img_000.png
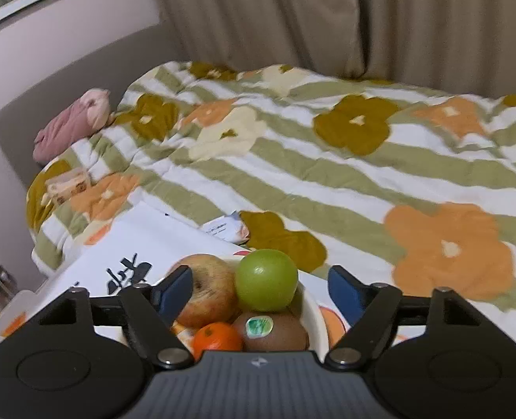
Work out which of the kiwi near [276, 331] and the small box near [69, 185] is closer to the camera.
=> Pretty sure it's the kiwi.
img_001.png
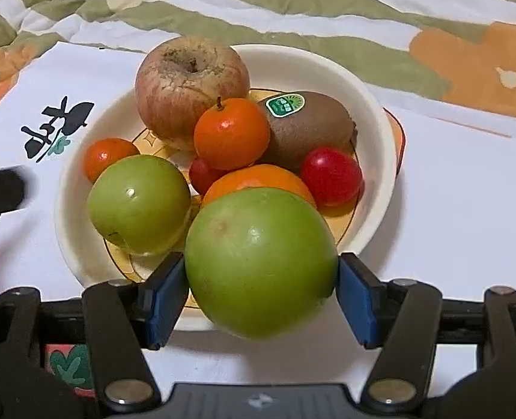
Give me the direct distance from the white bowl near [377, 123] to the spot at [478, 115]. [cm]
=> It's about 10.7 centimeters.
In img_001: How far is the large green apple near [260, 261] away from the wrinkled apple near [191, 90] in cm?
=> It's about 14.9 centimeters.
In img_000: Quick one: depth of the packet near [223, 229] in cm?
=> Close to 63.4 centimeters.
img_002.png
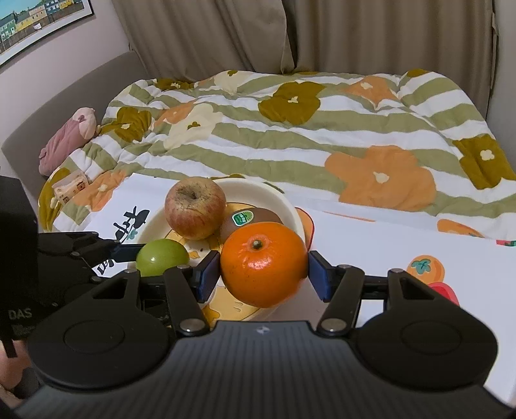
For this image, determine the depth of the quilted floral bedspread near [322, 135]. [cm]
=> Looks like 68.0 centimeters.
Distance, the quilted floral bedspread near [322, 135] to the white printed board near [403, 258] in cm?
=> It comes to 52.8 centimeters.
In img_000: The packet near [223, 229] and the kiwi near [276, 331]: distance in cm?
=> Roughly 42.8 centimeters.
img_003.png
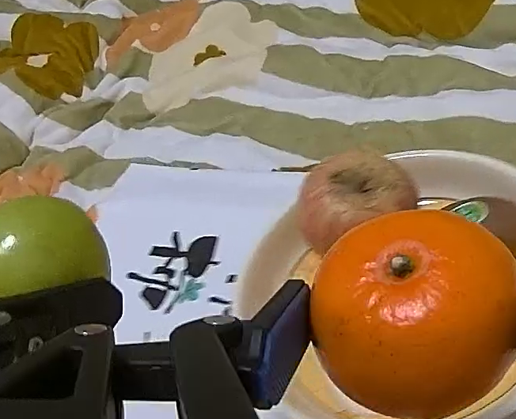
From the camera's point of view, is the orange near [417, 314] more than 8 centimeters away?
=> Yes.
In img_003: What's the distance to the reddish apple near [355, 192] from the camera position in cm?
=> About 32.1 centimeters.
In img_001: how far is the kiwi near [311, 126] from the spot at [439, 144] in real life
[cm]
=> Best guess: 9.0 centimeters.
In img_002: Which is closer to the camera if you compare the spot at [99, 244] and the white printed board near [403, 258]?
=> It's the spot at [99, 244].
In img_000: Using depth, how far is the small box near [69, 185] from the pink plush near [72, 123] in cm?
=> Straight line: 30.3 centimeters.
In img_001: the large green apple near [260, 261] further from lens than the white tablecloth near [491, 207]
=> No.
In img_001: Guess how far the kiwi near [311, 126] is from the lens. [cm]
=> Maybe 23.9 centimeters.
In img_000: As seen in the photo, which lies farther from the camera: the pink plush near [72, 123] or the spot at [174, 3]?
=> I'd go with the spot at [174, 3].
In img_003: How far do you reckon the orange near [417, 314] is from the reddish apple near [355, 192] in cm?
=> ~20.6 centimeters
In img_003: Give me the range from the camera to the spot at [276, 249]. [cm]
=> Somewhere near 37.0 centimeters.
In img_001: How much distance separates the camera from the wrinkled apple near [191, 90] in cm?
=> About 24.1 centimeters.
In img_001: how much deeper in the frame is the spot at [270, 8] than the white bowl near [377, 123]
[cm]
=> Just about 46.7 centimeters.
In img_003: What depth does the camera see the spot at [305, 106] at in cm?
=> Its depth is about 83.4 centimeters.
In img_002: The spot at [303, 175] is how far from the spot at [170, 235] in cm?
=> Roughly 38.0 centimeters.
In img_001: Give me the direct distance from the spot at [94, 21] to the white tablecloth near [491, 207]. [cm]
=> About 84.4 centimeters, straight-line.
